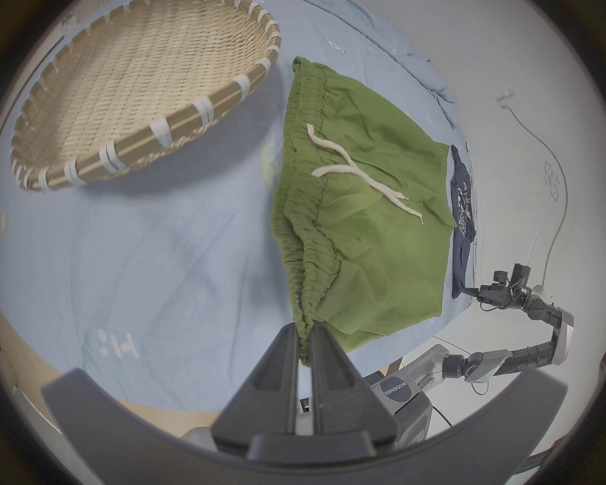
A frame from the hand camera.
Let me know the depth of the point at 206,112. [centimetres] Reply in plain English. The distance between the lens and the point at 206,112 is 6.9 cm.
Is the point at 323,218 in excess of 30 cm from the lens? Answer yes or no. no
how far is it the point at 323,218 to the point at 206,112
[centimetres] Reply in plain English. The distance from the point at 323,218 to the point at 206,112 is 12.4 cm.
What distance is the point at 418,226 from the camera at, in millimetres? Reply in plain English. The camera sees the point at 418,226 at a depth of 272 mm.
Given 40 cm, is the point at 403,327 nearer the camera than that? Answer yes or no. yes
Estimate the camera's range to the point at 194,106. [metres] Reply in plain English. The point at 194,106 sits 0.061 m from the camera.
